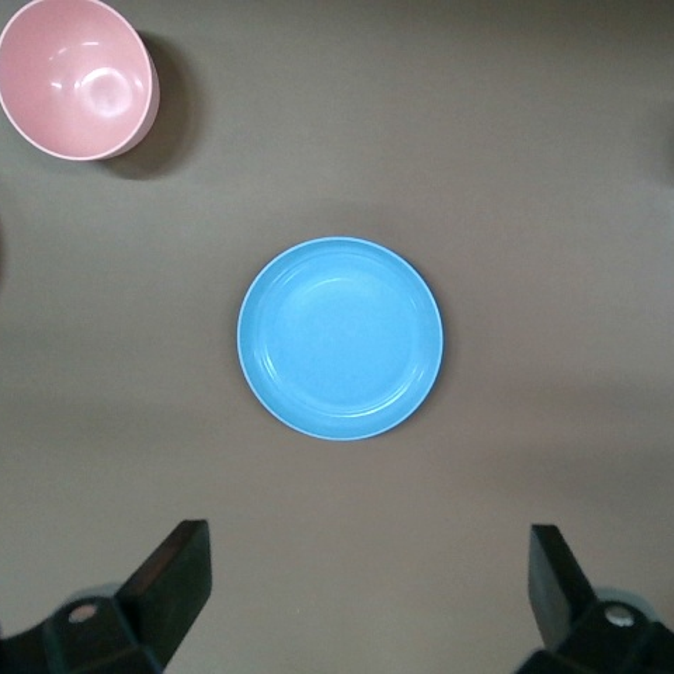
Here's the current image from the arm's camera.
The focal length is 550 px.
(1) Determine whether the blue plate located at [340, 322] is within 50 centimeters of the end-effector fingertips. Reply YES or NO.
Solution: YES
